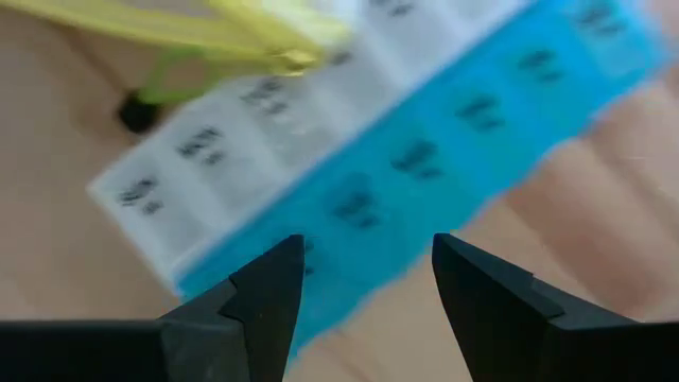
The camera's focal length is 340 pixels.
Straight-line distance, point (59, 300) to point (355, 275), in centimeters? 12.8 cm.
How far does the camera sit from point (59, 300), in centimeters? 14.4 cm.
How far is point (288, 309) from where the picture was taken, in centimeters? 8.4 cm.
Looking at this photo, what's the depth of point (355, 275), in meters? 0.115 m.
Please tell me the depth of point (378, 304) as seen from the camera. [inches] 5.8 in.
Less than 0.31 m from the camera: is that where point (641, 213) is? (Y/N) Y.
